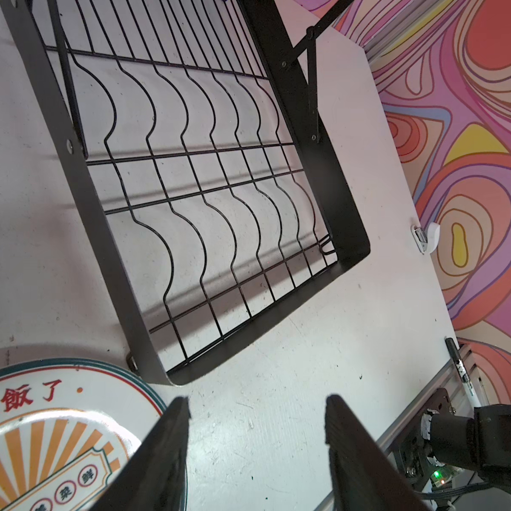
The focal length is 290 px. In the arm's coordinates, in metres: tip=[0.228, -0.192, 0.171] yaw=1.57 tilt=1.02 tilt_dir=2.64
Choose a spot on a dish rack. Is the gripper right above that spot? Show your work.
Dish rack: at (211, 192)
Going straight down, the gripper lands at: (125, 393)
Gap right in the picture ~ 0.051 m
Gap up in the picture ~ 0.168 m
Picture right, in the arm's axes = (cos(yaw), sin(yaw)) = (cos(1.57), sin(1.57)) = (0.001, 1.000)
Picture up, in the arm's axes = (-sin(yaw), cos(yaw)) = (-1.000, 0.001)
Move = gap right * picture right + gap up * picture up = 0.051 * (0.001, 1.000) + 0.168 * (-1.000, 0.001) = (-0.168, 0.051) m
Goal = tip + move = (0.228, -0.192) + (-0.168, 0.051) = (0.060, -0.141) m
Length of the move = sqrt((-0.168)**2 + 0.051**2) = 0.176 m
Lined up (within 0.02 m)? 0.176 >= 0.02, so no
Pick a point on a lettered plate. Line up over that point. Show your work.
Lettered plate: at (26, 440)
Going straight down, the gripper lands at: (125, 393)
Gap right in the picture ~ -0.050 m
Gap up in the picture ~ -0.023 m
Picture right, in the arm's axes = (cos(yaw), sin(yaw)) = (cos(1.57), sin(1.57)) = (0.001, 1.000)
Picture up, in the arm's axes = (-sin(yaw), cos(yaw)) = (-1.000, 0.001)
Move = gap right * picture right + gap up * picture up = -0.050 * (0.001, 1.000) + (-0.023) * (-1.000, 0.001) = (0.023, -0.050) m
Goal = tip + move = (0.228, -0.192) + (0.023, -0.050) = (0.251, -0.242) m
Length of the move = sqrt(0.023**2 + (-0.050)**2) = 0.055 m
Lined up to begin with (within 0.02 m)? 0.055 >= 0.02, so no
